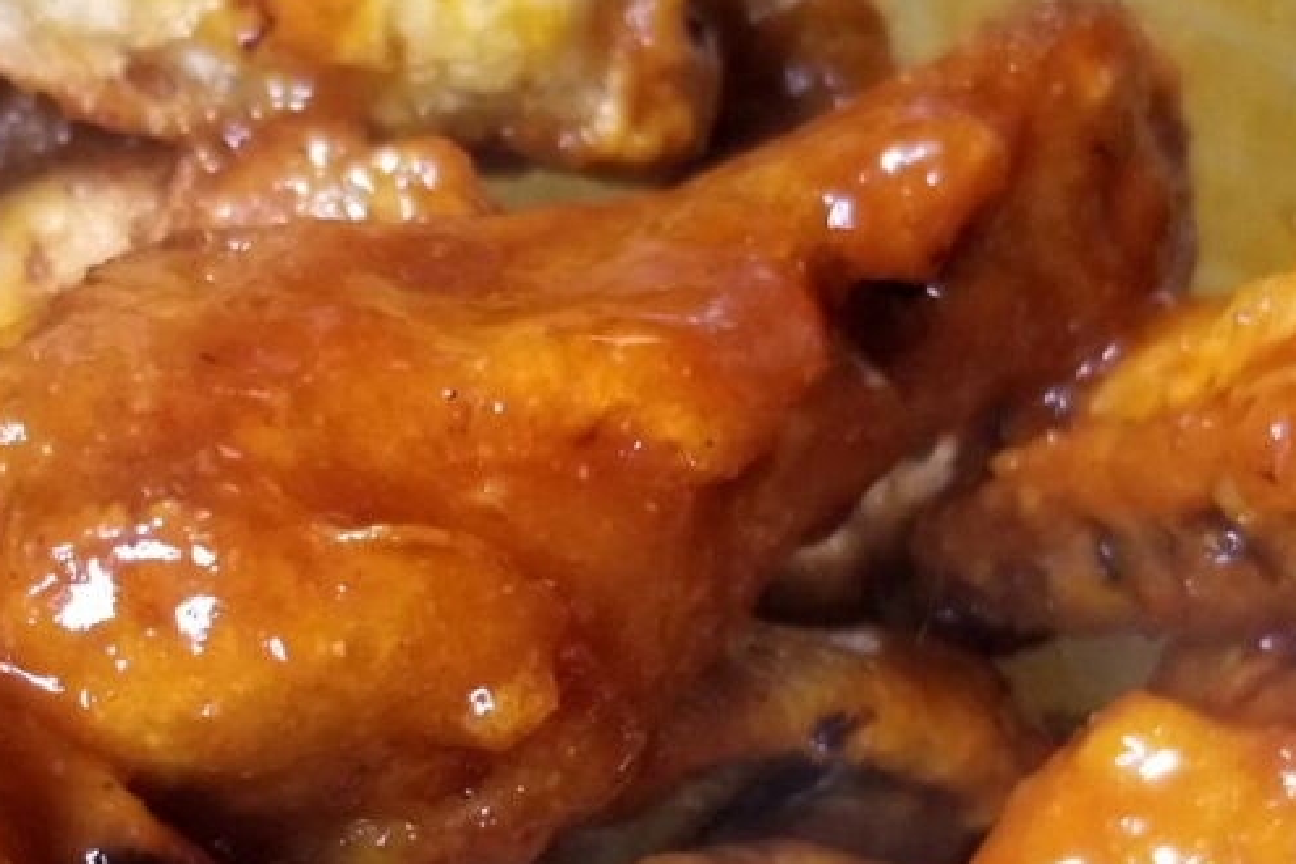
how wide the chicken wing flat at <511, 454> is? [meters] 0.036
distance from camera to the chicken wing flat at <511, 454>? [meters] 0.234
